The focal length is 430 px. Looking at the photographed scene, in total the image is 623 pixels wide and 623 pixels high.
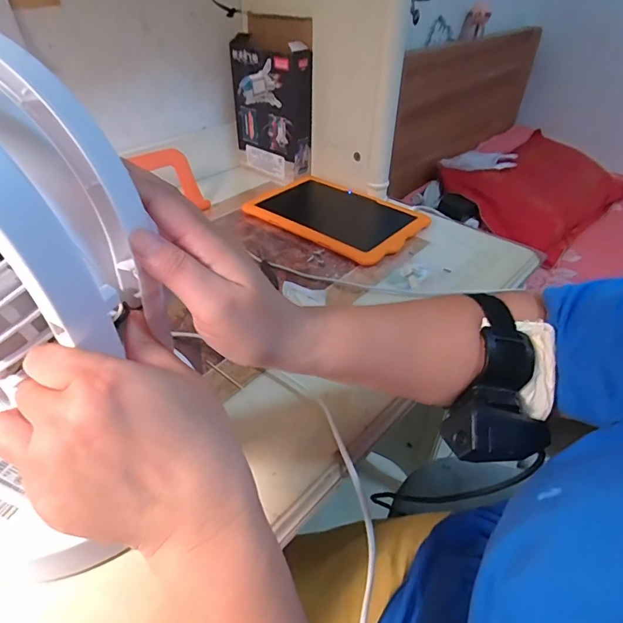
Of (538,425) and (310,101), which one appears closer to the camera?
(538,425)

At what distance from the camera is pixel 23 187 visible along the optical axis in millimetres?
172

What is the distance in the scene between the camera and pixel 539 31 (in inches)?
65.57

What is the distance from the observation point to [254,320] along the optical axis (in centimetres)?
22.2

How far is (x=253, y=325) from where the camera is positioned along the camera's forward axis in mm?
223

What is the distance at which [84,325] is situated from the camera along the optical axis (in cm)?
19.8

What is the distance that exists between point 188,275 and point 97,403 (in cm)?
7.1

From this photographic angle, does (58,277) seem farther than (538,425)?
No

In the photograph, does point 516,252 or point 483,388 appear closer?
point 483,388

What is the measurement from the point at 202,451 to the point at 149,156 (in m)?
0.622

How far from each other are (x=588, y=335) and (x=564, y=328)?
0.051 feet

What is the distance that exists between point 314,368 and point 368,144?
58.7cm

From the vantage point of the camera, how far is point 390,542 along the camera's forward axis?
1.481ft

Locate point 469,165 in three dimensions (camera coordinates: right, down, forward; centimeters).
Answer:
(52.2, -48.3, 143.4)

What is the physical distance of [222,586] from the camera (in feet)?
0.591

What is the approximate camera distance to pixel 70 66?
0.614 m

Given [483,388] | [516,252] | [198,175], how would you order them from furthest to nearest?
[198,175]
[516,252]
[483,388]

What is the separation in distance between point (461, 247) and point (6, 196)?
23.33 inches

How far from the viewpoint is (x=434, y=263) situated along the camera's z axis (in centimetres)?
61.1

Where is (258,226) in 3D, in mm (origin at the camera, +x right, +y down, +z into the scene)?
(-84, -137, 695)

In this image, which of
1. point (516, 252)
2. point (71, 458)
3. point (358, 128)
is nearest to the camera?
point (71, 458)

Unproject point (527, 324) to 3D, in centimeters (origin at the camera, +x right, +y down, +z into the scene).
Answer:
(14.8, 0.9, 29.7)

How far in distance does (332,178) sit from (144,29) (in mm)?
381
